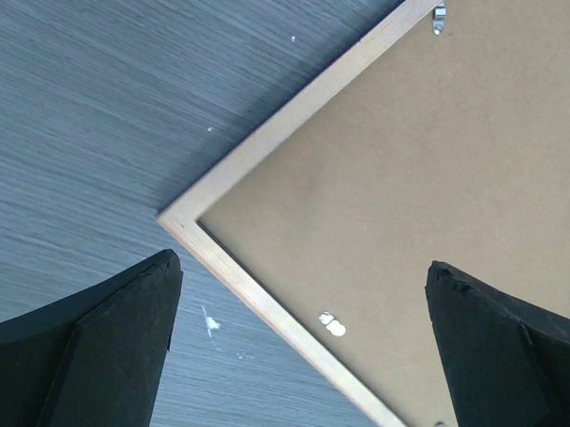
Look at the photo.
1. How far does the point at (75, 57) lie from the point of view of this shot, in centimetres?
22.0cm
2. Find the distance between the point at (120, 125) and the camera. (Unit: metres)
0.233m
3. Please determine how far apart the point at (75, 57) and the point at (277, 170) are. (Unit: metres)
0.125m
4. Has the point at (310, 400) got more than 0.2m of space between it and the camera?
yes
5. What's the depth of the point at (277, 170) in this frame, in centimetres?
26.1cm
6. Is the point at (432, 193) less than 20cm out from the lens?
no
